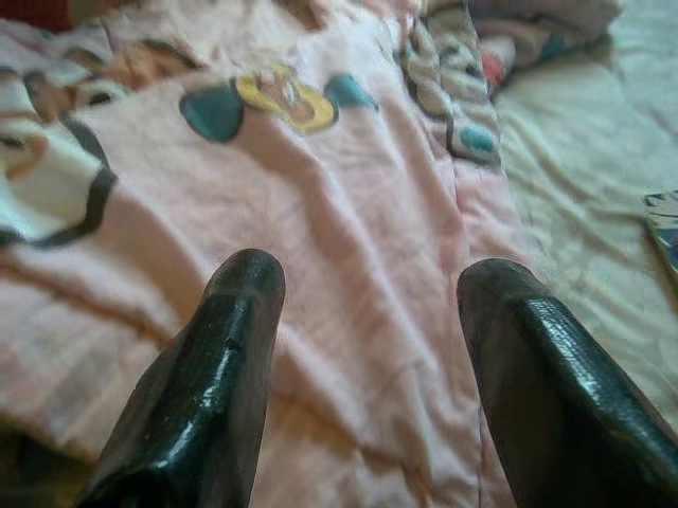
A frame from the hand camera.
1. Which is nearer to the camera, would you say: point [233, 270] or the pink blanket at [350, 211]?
Point [233, 270].
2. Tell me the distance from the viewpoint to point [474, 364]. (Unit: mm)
99 millimeters.
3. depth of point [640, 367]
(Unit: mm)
235 millimeters.
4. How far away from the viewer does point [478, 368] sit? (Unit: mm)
94 millimeters.
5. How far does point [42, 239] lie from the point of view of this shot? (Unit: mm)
191 millimeters.
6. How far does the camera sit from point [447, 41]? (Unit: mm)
400 millimeters.
